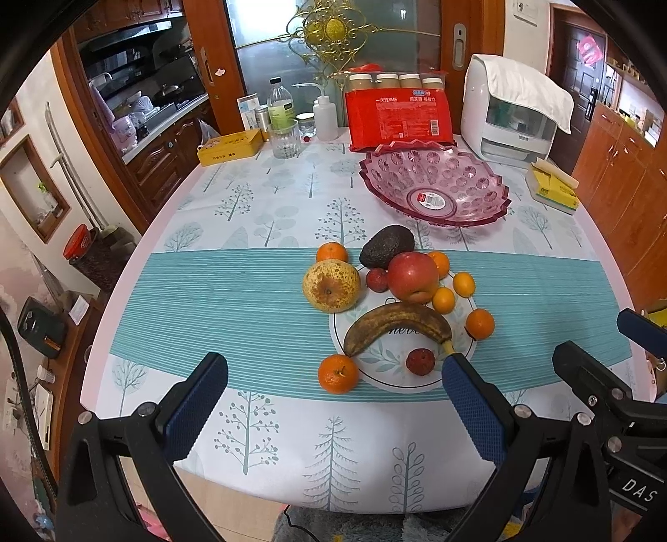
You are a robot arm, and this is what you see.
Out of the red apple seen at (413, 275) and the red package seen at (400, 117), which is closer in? red apple
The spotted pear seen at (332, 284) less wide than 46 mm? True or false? False.
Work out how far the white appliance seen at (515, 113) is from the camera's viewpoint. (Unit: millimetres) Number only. 402
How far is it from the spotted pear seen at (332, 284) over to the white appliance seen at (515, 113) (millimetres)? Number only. 624
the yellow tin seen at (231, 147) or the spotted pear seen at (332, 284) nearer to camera spotted pear
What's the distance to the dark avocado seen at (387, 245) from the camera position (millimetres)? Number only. 333
